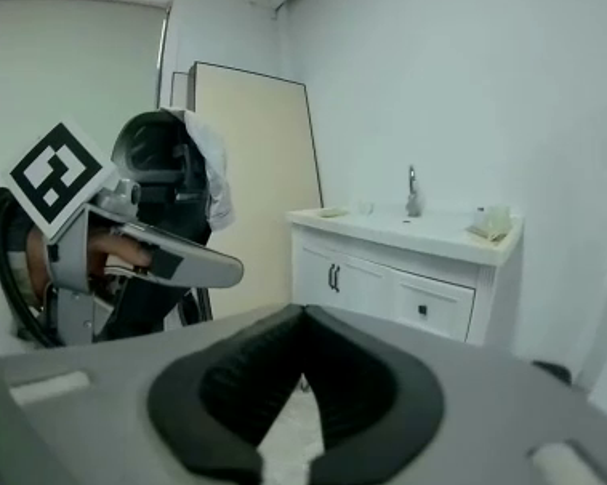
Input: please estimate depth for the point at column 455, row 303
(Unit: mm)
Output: 685
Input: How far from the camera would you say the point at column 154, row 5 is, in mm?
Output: 1218
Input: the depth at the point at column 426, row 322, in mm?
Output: 776
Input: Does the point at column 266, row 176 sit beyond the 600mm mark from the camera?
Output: Yes.
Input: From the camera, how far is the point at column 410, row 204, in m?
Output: 1.114
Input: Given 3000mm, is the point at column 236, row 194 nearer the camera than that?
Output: Yes.
